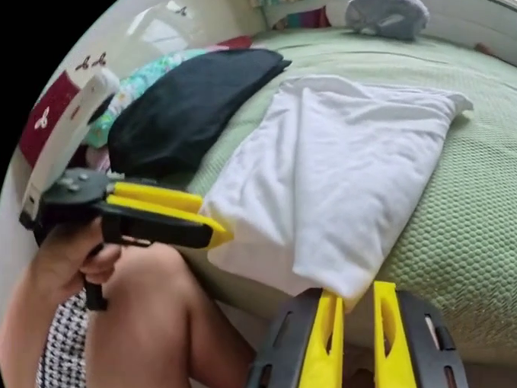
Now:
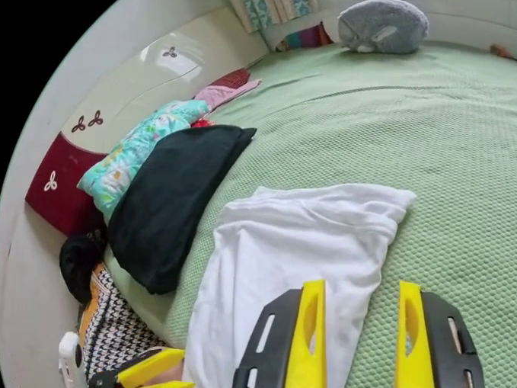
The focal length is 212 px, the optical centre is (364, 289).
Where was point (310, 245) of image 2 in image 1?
[396, 109]
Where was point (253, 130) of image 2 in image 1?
[290, 61]
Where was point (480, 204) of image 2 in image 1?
[505, 119]
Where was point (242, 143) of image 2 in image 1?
[280, 67]
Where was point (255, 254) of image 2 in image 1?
[337, 111]
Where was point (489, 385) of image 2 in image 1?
out of view
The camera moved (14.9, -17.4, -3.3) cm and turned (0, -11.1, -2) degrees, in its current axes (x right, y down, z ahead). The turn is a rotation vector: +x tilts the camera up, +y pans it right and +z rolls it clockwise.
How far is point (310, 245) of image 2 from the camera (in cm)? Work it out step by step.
Same point in image 1: (396, 109)
Lens distortion: too large to triangulate
Depth ≈ 23.1 cm
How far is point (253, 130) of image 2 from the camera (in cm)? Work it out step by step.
Same point in image 1: (290, 61)
Lens distortion: too large to triangulate
Depth ≈ 34.9 cm
